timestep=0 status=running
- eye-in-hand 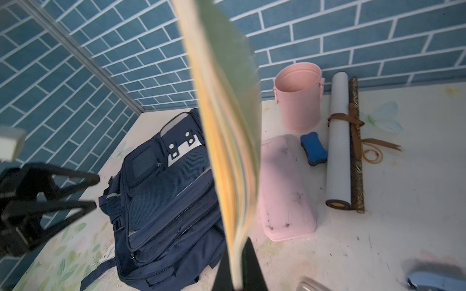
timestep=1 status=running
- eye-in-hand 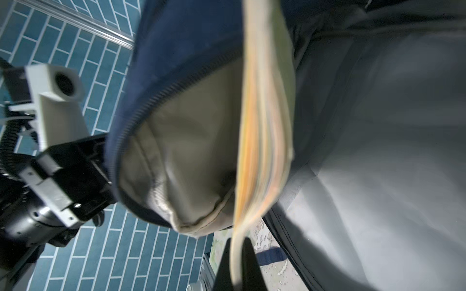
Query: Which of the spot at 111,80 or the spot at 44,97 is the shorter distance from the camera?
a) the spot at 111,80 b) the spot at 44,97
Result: b
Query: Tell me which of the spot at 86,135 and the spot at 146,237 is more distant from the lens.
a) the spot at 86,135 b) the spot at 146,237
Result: b
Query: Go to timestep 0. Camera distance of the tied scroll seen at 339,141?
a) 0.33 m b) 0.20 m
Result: a
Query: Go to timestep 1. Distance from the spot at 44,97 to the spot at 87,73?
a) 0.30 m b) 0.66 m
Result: b
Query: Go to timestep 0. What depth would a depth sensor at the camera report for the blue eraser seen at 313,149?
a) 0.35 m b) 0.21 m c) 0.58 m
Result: a
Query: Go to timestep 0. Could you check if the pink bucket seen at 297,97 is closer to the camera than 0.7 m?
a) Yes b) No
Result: a
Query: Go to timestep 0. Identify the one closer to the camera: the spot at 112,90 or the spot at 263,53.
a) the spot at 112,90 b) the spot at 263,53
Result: b
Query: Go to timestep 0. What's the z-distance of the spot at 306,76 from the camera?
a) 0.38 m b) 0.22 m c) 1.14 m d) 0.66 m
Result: a
